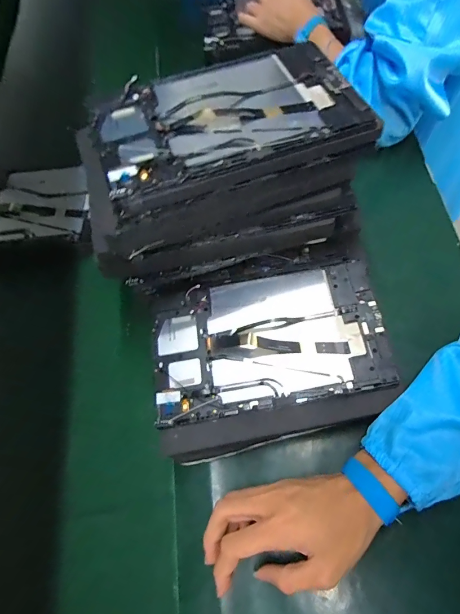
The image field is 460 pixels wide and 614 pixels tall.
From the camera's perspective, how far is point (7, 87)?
83.1 centimetres

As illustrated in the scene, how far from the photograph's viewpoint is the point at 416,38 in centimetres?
43.9

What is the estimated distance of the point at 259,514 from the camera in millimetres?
273

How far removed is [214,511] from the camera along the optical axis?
0.941 feet

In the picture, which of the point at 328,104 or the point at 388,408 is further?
the point at 328,104

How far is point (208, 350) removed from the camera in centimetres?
35.9

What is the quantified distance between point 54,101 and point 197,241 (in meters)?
0.703

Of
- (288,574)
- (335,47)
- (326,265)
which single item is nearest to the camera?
(288,574)

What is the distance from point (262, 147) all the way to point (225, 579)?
0.363 metres

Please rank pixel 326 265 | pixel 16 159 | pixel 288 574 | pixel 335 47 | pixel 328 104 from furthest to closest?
pixel 16 159, pixel 335 47, pixel 326 265, pixel 328 104, pixel 288 574

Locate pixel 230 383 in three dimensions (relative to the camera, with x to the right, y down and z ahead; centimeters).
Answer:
(0.2, 8.0, 34.4)

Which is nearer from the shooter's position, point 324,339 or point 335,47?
point 324,339

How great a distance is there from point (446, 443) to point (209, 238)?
29.3cm

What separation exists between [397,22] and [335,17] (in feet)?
0.880

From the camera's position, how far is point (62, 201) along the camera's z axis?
56.9cm

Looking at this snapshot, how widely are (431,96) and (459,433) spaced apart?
1.384 ft

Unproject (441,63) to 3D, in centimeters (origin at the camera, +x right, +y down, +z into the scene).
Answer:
(26.1, -29.0, 43.5)

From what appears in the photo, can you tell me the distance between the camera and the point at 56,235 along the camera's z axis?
0.530m

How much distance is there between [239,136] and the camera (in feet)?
1.102

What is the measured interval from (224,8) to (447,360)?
751 millimetres

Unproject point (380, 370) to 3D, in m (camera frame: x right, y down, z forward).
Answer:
(0.150, 0.065, 0.320)

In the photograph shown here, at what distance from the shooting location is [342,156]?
33.4 centimetres
